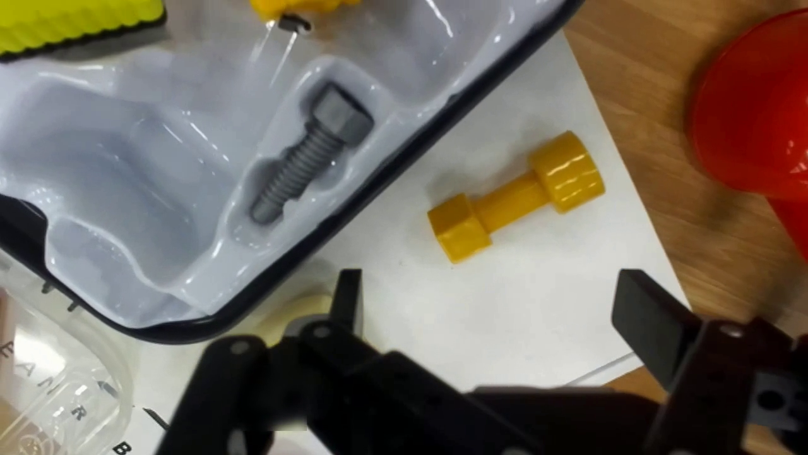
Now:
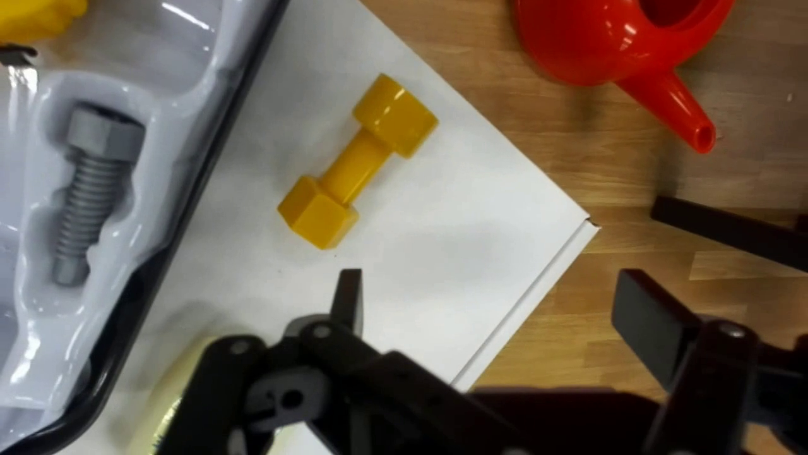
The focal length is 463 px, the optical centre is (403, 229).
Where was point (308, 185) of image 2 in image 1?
[464, 205]
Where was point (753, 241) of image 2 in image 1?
out of view
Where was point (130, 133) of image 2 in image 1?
[362, 122]
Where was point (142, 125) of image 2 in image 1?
[373, 119]
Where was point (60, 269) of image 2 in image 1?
[258, 207]
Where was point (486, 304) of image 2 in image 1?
[564, 362]
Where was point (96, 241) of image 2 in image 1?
[296, 197]
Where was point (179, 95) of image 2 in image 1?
[413, 105]
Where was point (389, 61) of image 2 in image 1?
[577, 120]
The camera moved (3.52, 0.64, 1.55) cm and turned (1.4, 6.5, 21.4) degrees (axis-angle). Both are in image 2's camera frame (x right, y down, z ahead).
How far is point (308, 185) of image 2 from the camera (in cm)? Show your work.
Match in image 1: (464, 205)
Lens distortion: small
Without the rotation = (464, 205) rotated by (-1.4, -6.5, -21.4) degrees = (402, 205)
Disparity in x = 402 - 308 = 94 px
Pixels from centre = 402 - 403 = -1 px
Depth = (focal length * move right - pixels from centre * move ahead) / disparity = (463 * 3.52 - (-1) * 1.55) / 94 = (1629.76 - (-1.55)) / 94 = 1631.31 / 94 = 17.4 cm
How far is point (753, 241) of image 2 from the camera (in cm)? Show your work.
Match in image 1: out of view, so can't triangulate
Estimated depth: about 29.2 cm
